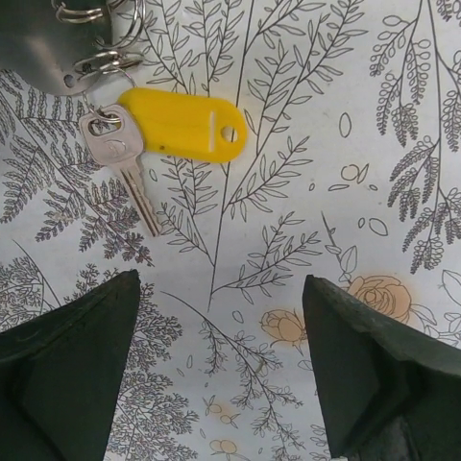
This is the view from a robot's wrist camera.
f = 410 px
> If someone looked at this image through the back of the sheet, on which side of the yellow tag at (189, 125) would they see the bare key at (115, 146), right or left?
Right
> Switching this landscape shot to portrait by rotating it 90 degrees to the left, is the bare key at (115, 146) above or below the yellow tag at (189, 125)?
Below
